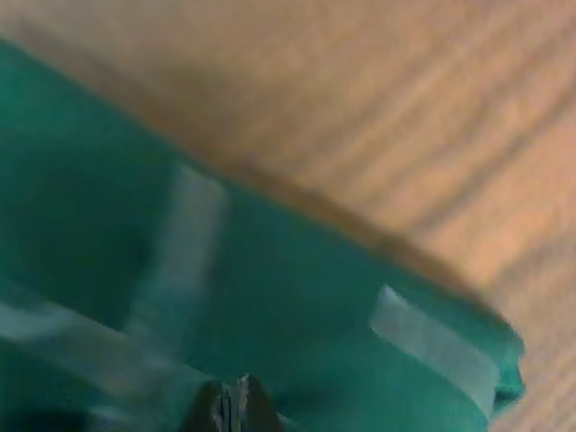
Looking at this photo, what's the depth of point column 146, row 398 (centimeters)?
Point column 146, row 398 sits about 13.9 centimeters away.
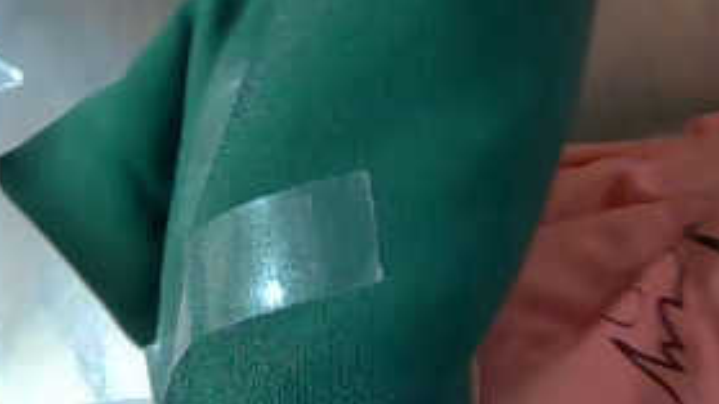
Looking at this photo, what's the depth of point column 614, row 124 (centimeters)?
Point column 614, row 124 sits about 25.1 centimeters away.
